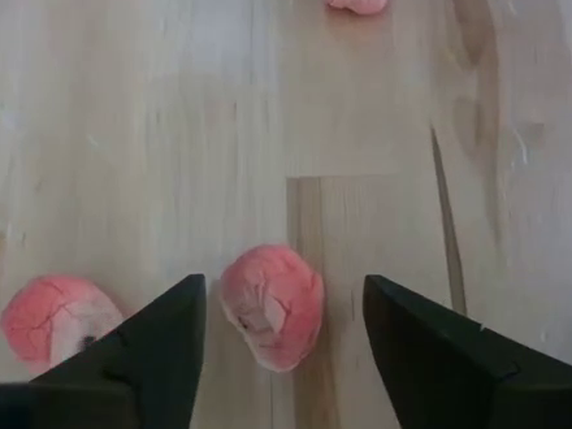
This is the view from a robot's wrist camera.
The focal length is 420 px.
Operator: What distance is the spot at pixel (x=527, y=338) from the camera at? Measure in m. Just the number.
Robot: 0.114
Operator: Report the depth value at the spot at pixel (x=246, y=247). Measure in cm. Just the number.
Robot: 12.1
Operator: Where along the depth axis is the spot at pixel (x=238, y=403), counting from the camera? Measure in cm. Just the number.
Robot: 11.1
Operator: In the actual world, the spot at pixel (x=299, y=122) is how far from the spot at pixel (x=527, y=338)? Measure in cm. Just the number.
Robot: 8.6
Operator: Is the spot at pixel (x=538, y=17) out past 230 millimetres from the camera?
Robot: Nope
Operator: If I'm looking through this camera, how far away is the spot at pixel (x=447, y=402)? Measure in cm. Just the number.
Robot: 7.2
